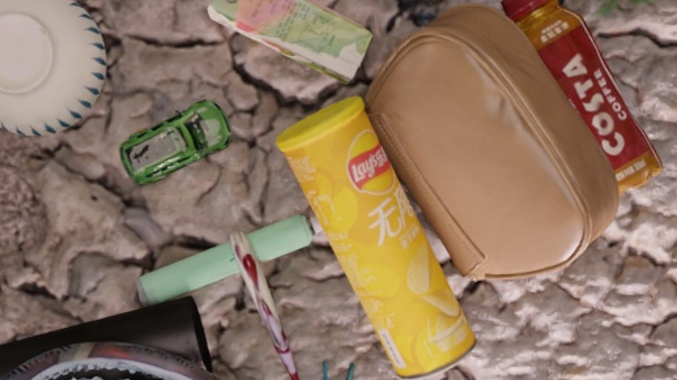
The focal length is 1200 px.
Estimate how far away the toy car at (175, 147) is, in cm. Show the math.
Endpoints: (124, 168), (226, 117)
Physical size ≈ 8.9 cm
Apparent size = sqrt((226 - 124)^2 + (168 - 117)^2) = 114 px
Depth = focal length * physical size / apparent size = 1200 * 8.9 / 114 = 93.7 cm
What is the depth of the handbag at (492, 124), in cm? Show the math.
Endpoints: (415, 30), (567, 264)
Physical size ≈ 21.0 cm
Apparent size = sqrt((567 - 415)^2 + (264 - 30)^2) = 279 px
Depth = focal length * physical size / apparent size = 1200 * 21.0 / 279 = 90.3 cm
